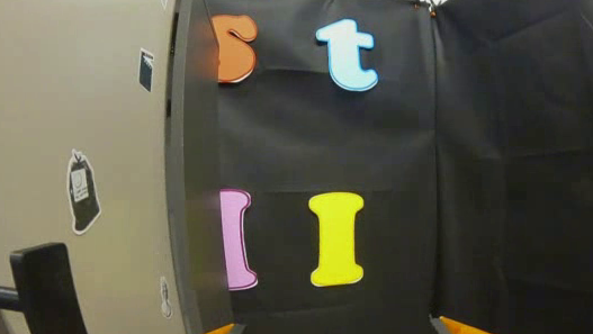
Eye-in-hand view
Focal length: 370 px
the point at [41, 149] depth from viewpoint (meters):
0.146
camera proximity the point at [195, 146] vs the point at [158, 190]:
point at [158, 190]
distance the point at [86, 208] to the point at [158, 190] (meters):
0.171
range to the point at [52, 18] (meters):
0.144
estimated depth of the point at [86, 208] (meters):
0.194
